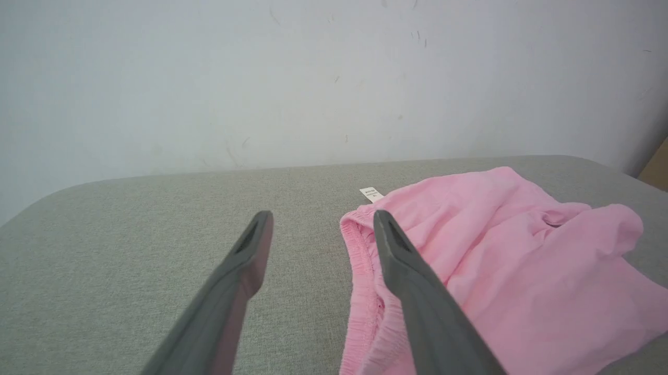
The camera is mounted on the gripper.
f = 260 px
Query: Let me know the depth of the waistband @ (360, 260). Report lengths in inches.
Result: 9.1 in.
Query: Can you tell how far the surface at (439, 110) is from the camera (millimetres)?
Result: 588 mm.
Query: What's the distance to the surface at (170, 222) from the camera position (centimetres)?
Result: 29.9 cm.
